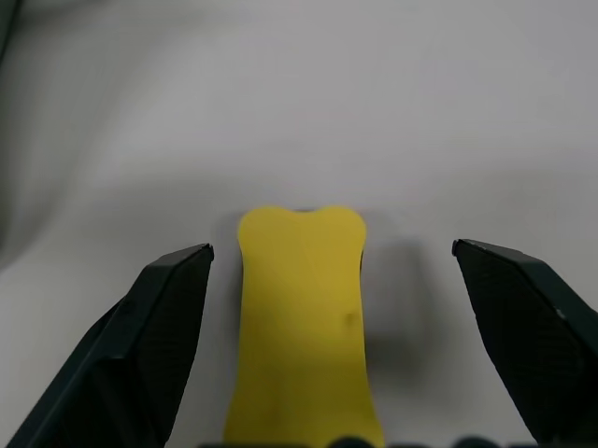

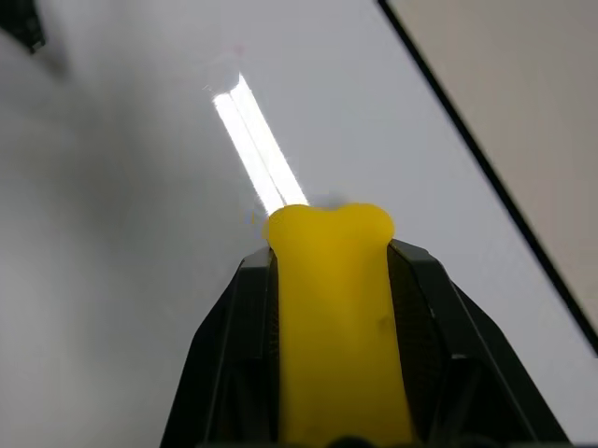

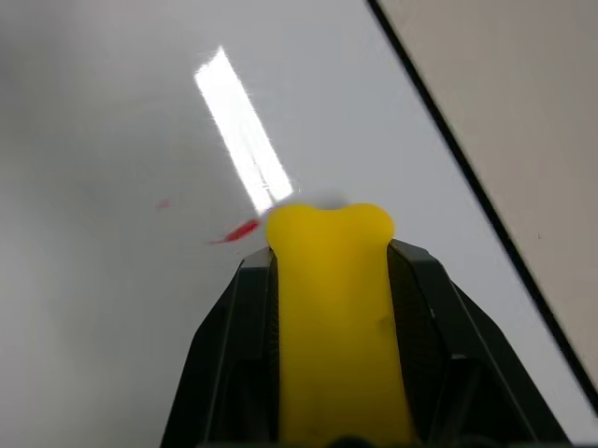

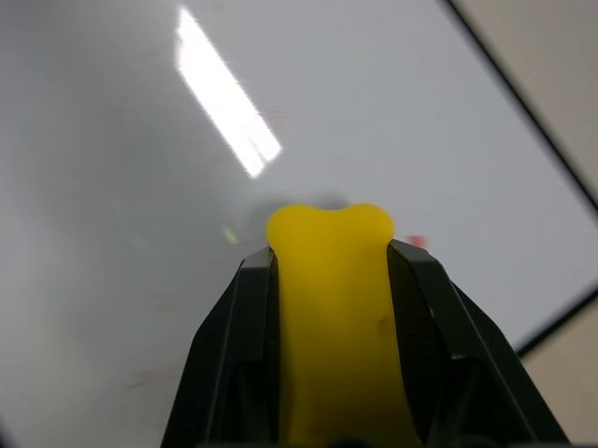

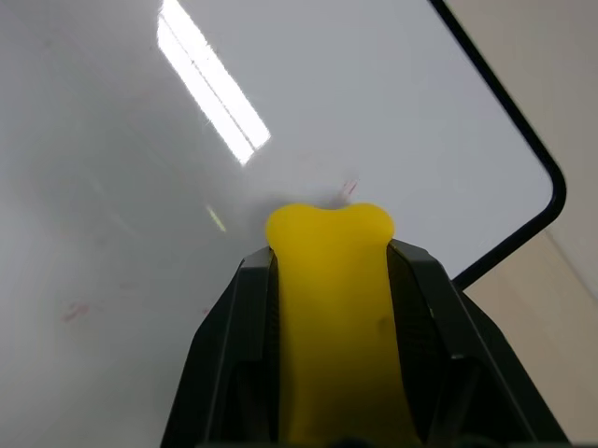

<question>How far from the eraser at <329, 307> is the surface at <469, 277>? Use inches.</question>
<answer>2.3 inches</answer>
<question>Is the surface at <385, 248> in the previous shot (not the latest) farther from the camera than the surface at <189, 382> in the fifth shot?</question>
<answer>Yes</answer>
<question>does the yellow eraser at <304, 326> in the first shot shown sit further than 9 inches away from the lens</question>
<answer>No</answer>
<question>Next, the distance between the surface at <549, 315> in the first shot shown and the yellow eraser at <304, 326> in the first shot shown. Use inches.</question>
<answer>2.0 inches</answer>
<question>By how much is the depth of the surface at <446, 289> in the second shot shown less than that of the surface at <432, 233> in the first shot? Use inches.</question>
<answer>2.0 inches</answer>
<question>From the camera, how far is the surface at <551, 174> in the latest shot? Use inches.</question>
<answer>4.9 inches</answer>
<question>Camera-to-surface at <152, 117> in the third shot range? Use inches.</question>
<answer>4.4 inches</answer>
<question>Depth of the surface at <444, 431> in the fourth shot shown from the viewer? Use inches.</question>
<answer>2.6 inches</answer>
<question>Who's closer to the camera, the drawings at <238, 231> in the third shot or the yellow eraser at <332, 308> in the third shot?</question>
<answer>The yellow eraser</answer>
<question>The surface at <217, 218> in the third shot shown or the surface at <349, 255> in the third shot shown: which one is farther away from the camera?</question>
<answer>The surface at <217, 218> in the third shot shown</answer>
